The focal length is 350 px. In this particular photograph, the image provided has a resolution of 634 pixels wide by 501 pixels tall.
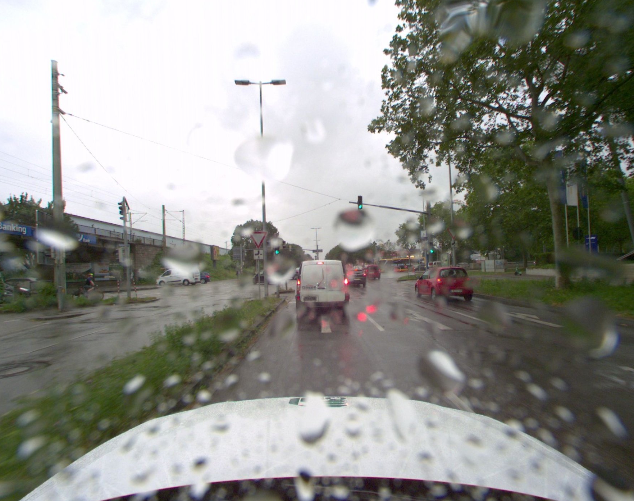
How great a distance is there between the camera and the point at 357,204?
2275 cm

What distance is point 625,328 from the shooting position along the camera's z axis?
803cm

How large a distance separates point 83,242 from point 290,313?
39326 mm

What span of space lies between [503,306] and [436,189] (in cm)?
1110

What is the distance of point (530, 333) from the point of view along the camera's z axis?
7.62 metres

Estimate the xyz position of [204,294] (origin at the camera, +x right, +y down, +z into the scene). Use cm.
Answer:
(-776, 301, 2382)

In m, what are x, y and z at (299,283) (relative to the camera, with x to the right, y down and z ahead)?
(-0.55, 1.01, 10.73)

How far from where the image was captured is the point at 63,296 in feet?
58.6

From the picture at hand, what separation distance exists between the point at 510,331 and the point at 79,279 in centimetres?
5320

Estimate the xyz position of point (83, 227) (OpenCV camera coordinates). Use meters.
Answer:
(-53.62, -5.10, 79.60)

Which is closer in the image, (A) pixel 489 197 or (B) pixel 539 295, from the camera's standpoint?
(B) pixel 539 295

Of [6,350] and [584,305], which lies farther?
[584,305]

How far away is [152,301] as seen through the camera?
2040cm

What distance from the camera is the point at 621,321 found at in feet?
28.7

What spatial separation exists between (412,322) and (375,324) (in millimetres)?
994

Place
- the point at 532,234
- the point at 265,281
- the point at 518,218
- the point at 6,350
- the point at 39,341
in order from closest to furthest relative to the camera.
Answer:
the point at 6,350
the point at 39,341
the point at 265,281
the point at 518,218
the point at 532,234

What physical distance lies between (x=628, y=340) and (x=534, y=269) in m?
26.8

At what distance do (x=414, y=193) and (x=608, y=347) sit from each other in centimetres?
1683

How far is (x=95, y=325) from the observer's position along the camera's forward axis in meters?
19.8

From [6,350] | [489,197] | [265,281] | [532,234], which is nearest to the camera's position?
[6,350]

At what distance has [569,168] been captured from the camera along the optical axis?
53.6 feet

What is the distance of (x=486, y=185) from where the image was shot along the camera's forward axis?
1782 inches

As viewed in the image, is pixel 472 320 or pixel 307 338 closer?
pixel 472 320
